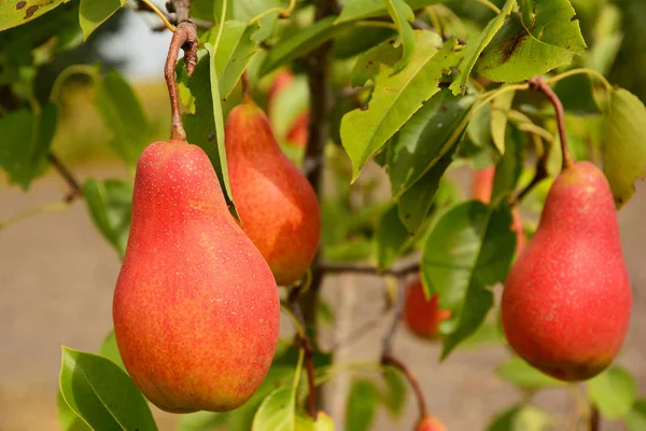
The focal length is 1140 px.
Q1. What width must the gripper clear to close on the blurred leaf at (467,264)? Tell me briefly.
A1. I'd say 4.4 cm.

Q2. Before I do anything, I need to know how wide the ripe pear at (191,289) is. Tell me briefly.
A2. That'd be about 5.8 cm.

Q3. hmm, the pear stem at (191,61) or the blurred leaf at (467,264), which one is actually larger
Tell me briefly.
A3. The blurred leaf comes out bigger.

Q4. how long the ripe pear at (191,289) is? Tell me briefly.
A4. Maybe 9.7 cm.

Q5. How far is the green leaf at (208,117) away from the pear stem at (191,61)? Tell me briefly.
A5. 2.4 cm

Q6. Determine whether the blurred leaf at (467,264) or the ripe pear at (191,289) is closer to the camera. Tell me briefly.
A6. The ripe pear is closer.

